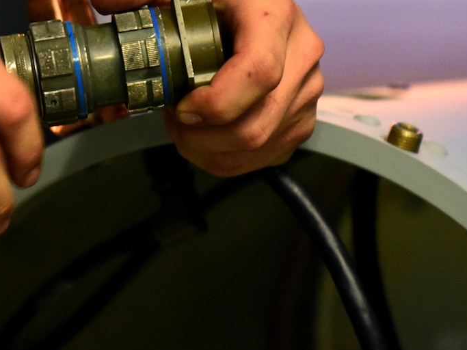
The breadth of the metal connector coupling is about 4.0 cm.
Physically, the metal connector coupling is about 9.0 cm in length.
